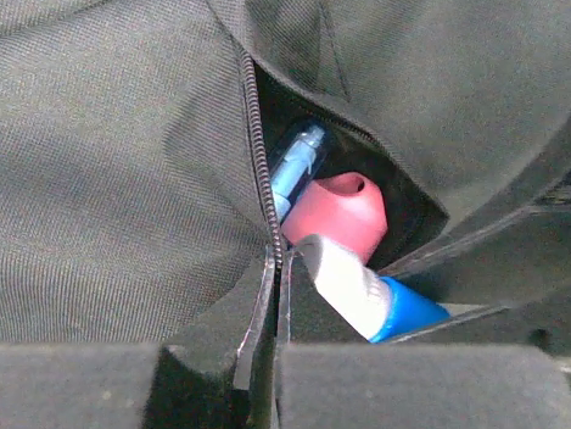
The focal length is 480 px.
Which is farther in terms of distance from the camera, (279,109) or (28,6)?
(279,109)

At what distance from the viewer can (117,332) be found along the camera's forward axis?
0.151m

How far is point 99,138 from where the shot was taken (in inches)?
5.54

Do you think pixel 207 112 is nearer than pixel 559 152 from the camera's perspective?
No

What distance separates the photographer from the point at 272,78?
0.159m

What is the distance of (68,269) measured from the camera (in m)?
0.146

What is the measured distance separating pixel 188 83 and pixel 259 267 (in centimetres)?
5.9

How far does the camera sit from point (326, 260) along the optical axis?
0.520 feet

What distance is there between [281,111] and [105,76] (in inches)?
2.46

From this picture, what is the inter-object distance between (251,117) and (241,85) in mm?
10

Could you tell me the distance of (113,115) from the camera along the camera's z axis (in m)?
0.140

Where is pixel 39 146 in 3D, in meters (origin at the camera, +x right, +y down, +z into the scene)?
(-0.070, -0.019, 0.137)

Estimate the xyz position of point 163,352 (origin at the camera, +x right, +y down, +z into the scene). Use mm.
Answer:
(-10, 11, 39)

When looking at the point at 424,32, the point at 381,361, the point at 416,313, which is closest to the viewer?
the point at 381,361

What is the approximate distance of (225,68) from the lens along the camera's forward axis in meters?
0.142

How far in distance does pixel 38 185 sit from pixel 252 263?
0.222 feet

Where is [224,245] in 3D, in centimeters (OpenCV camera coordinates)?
(-1.9, 1.0, 15.0)

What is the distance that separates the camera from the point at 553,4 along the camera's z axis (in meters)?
0.192

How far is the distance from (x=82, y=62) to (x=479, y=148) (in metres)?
0.164

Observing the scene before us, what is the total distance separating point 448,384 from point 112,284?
132 millimetres

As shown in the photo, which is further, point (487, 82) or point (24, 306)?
point (487, 82)

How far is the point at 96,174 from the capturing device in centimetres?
14.3

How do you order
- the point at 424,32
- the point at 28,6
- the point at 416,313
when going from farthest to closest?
the point at 424,32
the point at 416,313
the point at 28,6
